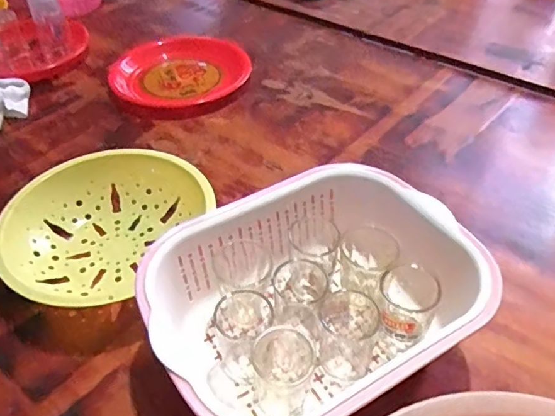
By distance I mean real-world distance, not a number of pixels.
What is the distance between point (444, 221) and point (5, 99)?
0.770 metres

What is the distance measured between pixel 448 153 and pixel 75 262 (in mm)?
554

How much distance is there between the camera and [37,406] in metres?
0.476

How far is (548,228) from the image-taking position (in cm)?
64.5

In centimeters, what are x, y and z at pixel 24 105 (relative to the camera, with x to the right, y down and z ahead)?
(-46.5, -18.8, 87.4)

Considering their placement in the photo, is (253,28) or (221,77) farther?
(253,28)

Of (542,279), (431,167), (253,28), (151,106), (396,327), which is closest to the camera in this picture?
(396,327)

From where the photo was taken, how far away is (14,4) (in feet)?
3.892

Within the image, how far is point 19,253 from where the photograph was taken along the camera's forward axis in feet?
1.867

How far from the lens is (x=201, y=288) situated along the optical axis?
1.740 ft

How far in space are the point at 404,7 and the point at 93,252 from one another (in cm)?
91.9

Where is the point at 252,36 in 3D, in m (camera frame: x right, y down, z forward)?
(-0.054, -0.363, 1.031)

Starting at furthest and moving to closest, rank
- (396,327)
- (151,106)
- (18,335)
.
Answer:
(151,106), (18,335), (396,327)

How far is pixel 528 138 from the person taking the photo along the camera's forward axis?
2.548 ft

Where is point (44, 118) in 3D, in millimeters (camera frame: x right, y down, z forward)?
(-396, -153, 810)

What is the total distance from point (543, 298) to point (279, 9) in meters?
0.869

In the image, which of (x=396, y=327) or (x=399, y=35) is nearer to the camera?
(x=396, y=327)

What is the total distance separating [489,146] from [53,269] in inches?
25.29

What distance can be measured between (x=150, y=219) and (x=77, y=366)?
0.226 m

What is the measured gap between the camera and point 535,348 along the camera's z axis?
52.2cm

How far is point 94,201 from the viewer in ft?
2.187

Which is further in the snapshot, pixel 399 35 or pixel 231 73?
pixel 399 35

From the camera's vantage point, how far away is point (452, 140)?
780 mm
